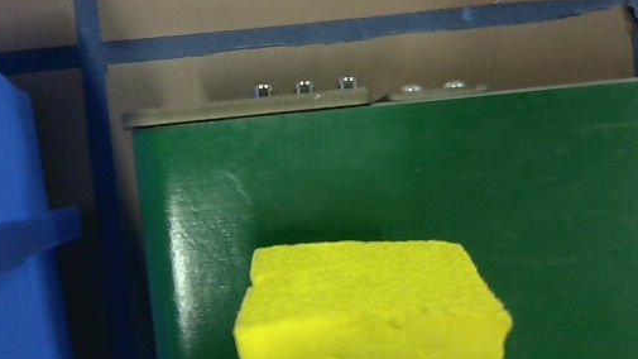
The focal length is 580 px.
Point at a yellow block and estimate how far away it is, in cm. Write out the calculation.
Position in the image: (374, 339)
Edges: (239, 352), (502, 352)
Span in the image = 502 − 239 = 263 px
Physical span ≈ 5.7 cm
Depth = focal length × physical span / span in the image = 580 × 5.7 / 263 = 12.6 cm
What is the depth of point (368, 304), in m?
0.131
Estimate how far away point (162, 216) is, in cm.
18.6
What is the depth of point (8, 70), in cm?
25.3
